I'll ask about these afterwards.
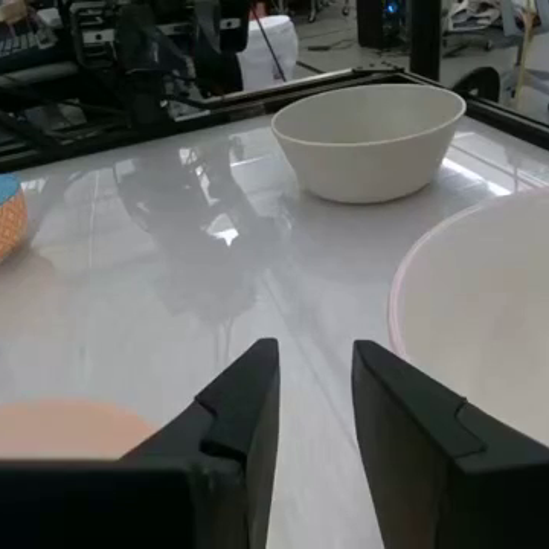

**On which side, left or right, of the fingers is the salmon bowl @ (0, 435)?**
left

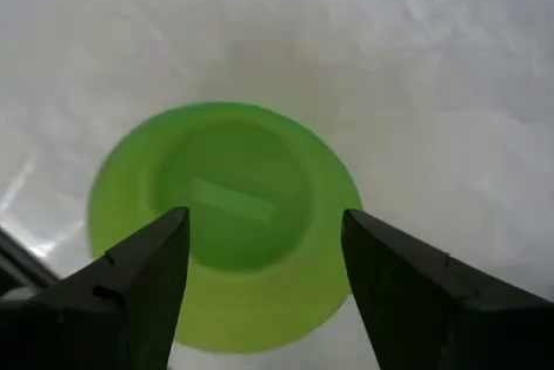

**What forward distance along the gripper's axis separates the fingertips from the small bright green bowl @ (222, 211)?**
9.7 cm

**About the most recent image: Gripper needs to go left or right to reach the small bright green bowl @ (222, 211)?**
left

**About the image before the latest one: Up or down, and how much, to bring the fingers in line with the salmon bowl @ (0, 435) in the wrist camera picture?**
down: 11.1 cm

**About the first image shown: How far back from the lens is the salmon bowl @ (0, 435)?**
25.5 cm

